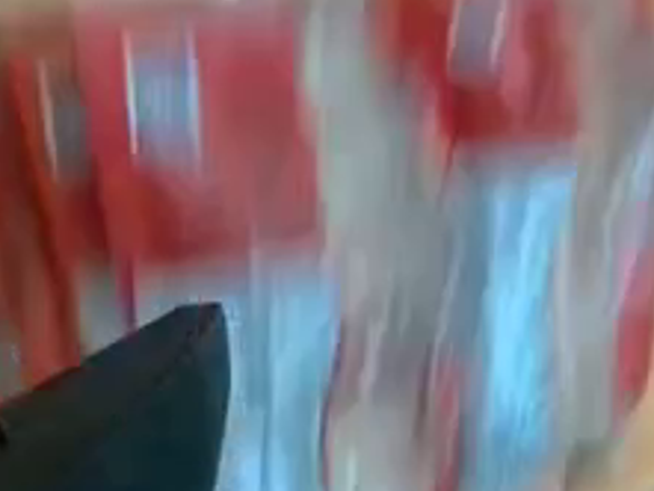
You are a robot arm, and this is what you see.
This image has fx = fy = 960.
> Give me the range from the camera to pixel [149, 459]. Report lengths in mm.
88 millimeters.
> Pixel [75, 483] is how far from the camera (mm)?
75 millimeters.
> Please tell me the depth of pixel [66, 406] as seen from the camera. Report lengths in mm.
84 millimeters.
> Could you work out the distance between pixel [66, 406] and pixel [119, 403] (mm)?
4 millimeters.
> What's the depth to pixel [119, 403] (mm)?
84 millimeters.
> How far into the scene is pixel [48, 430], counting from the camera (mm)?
79 millimeters.
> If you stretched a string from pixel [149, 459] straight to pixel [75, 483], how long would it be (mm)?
13 millimeters.
